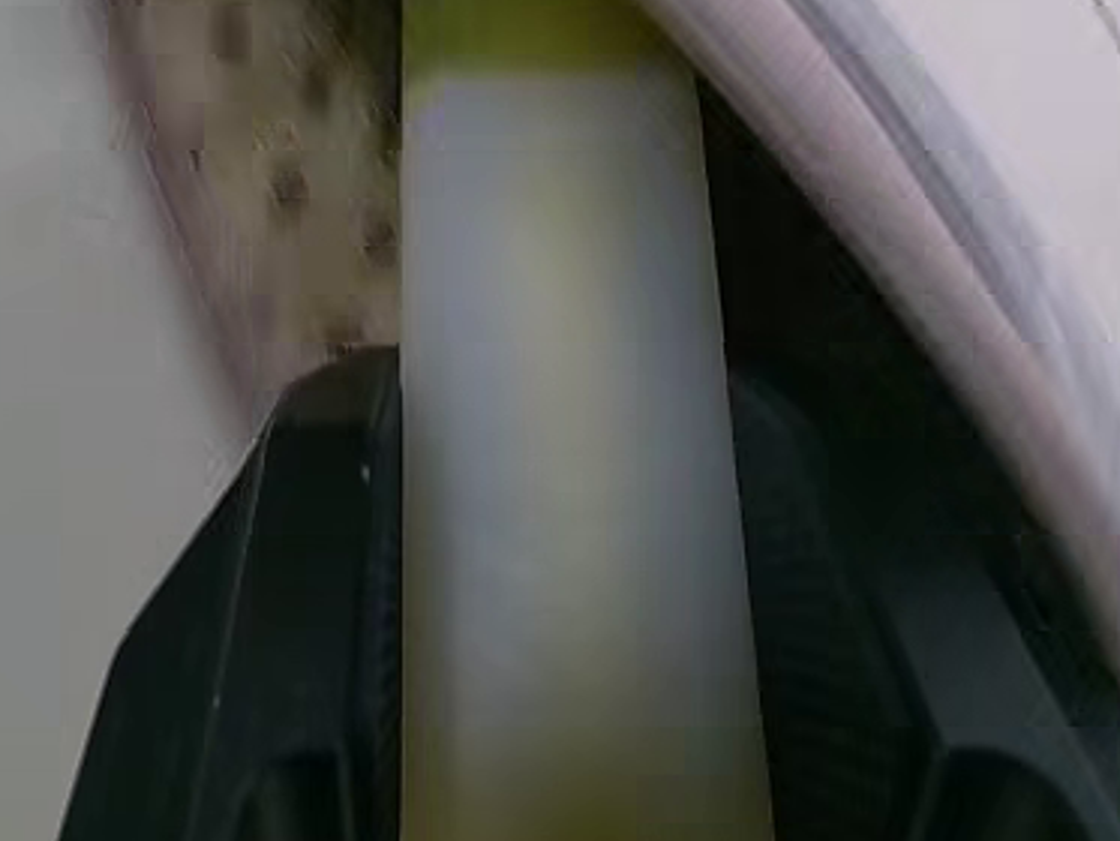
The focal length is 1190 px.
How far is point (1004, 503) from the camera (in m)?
0.069
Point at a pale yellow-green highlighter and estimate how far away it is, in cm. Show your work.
Pixel: (550, 509)
Endpoints: (406, 412), (728, 412)
Size in pixels = 728 - 406 = 322 px
Real size ≈ 2.1 cm
Distance = focal length × real size / size in pixels = 1190 × 2.1 / 322 = 7.8 cm
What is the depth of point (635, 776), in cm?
7.1
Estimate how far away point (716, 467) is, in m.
0.076
